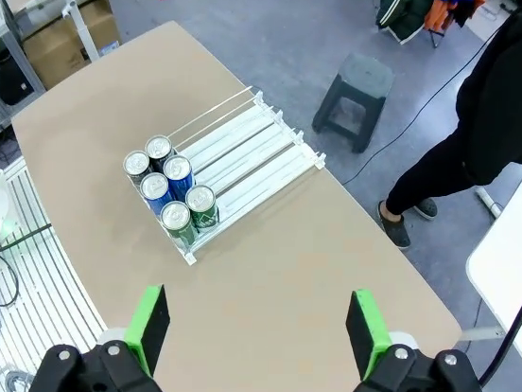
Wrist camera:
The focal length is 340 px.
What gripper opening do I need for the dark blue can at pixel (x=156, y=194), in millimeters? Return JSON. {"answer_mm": 48}
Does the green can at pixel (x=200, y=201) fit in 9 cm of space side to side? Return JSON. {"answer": true}
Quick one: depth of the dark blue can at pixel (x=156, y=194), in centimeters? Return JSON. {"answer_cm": 58.9}
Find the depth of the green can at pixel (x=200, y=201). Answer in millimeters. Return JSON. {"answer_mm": 588}
